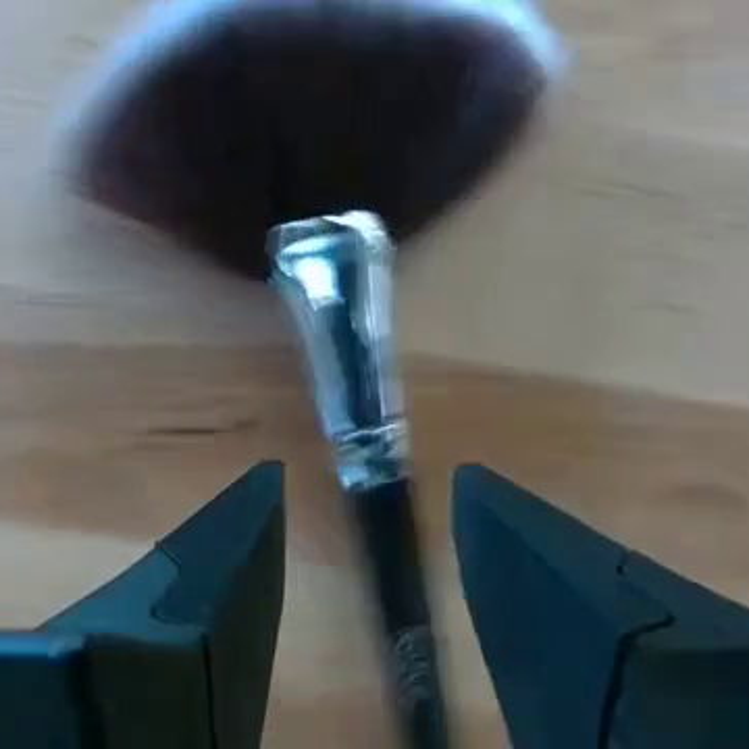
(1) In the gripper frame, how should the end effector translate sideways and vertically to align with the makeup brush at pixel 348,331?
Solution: 6 mm to the left; 26 mm up
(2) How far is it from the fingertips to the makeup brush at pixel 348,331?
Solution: 28 mm
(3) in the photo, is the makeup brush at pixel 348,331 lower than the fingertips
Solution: no
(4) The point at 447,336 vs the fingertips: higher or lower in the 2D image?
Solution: higher
